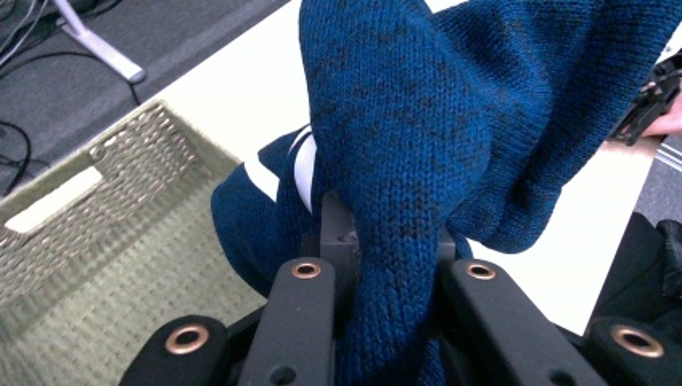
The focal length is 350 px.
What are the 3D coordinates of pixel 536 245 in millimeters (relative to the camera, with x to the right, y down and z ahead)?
(234, 62, 416)

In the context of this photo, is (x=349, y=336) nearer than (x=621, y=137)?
Yes

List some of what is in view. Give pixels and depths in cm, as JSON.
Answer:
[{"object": "blue knit", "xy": [402, 145], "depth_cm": 8.1}, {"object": "basket floor", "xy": [105, 266], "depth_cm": 37.2}]

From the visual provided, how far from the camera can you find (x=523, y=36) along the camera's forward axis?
0.380 ft

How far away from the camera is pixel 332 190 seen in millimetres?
102

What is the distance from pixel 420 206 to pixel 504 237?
0.098 meters

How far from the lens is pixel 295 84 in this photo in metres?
0.510

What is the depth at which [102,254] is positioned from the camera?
37.7cm

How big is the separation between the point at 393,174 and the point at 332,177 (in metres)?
0.022

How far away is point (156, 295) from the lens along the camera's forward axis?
0.362 m

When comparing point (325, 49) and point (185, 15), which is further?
point (185, 15)

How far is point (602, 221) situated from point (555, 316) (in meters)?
0.147

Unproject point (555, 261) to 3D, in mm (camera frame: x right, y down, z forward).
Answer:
(253, 80, 408)

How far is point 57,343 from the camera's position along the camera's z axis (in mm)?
337

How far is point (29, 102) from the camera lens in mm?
1313

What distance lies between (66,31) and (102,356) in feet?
5.540

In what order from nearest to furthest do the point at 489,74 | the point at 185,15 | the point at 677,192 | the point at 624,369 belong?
the point at 624,369
the point at 489,74
the point at 677,192
the point at 185,15

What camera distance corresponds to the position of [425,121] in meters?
0.082
